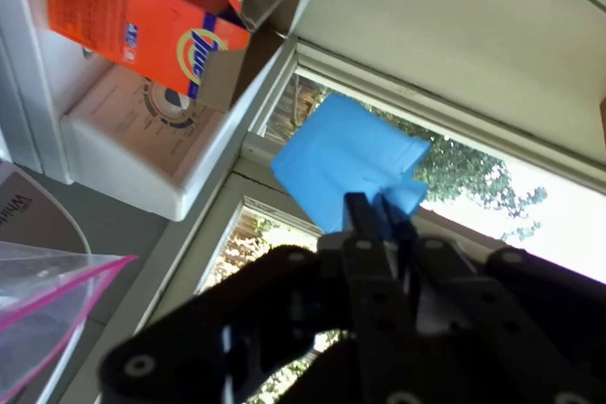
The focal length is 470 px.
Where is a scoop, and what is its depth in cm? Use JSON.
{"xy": [344, 154], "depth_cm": 17.9}
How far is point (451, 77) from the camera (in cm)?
121.7
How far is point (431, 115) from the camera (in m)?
1.324
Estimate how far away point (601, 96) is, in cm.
111.9
